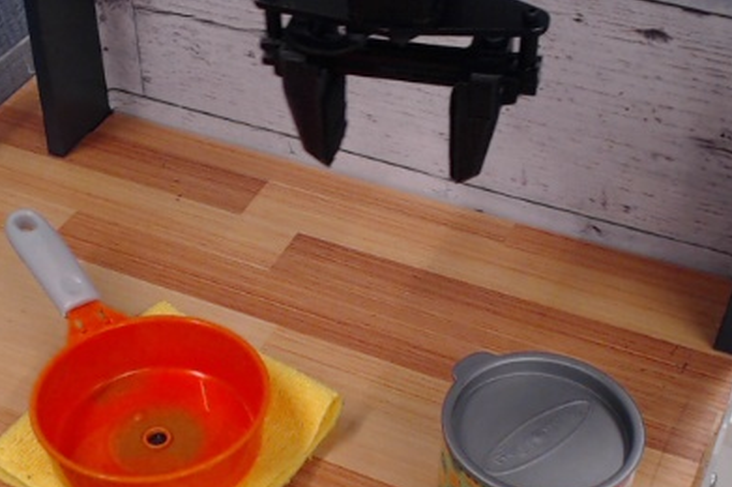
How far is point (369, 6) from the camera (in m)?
0.378
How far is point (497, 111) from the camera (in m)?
0.394
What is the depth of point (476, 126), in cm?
40.1
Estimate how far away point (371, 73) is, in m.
0.408
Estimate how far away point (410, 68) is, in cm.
40.1
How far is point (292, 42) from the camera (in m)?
0.405
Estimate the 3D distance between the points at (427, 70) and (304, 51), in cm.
4.4
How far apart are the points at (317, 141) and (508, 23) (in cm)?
8.6
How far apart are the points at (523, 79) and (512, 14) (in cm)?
2.3
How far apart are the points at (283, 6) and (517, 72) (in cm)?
8.4
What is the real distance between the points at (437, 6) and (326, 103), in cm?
5.8
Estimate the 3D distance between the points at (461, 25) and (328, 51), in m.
0.051
